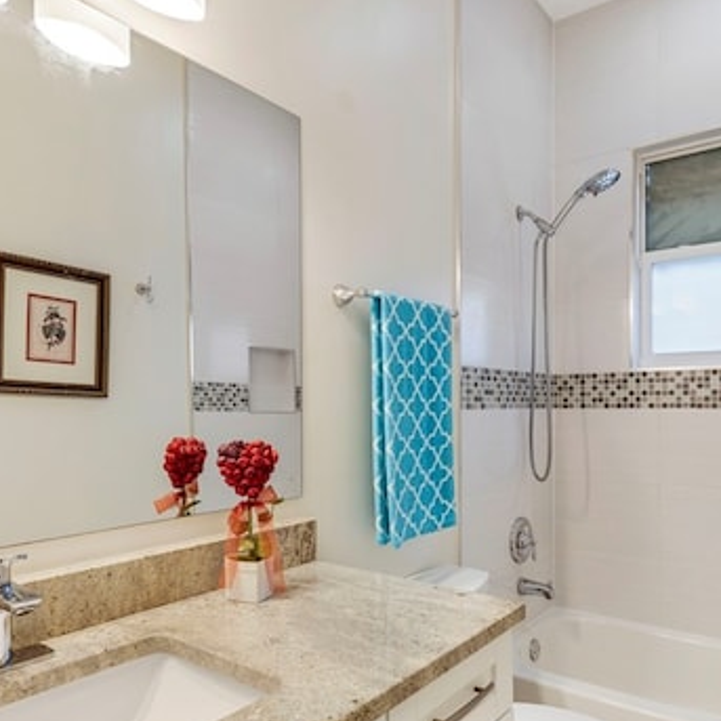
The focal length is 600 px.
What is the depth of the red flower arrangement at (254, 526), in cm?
110.4
